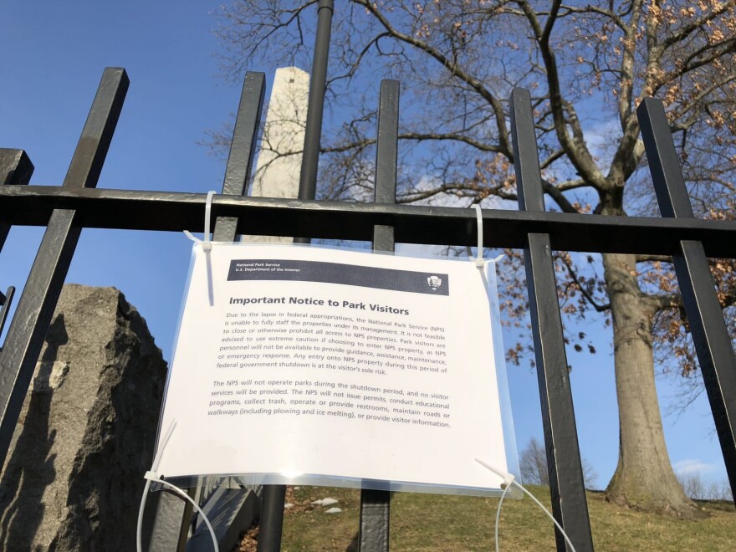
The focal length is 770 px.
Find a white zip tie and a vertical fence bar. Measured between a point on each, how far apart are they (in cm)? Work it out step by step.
White zip tie: pixel (479, 235), depth ≈ 72.0 cm
Vertical fence bar: pixel (242, 150), depth ≈ 76.2 cm
Offset across the image ≈ 24.5 cm
Depth offset = 76.2 - 72.0 = 4.2 cm
Total distance = √(offset across the image² + depth offset²) = √(24.5² + 4.2²) = 24.9 cm
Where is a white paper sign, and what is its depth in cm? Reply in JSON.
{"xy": [334, 369], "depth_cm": 64.9}
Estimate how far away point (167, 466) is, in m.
0.614
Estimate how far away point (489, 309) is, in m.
0.709
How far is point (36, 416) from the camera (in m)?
1.089
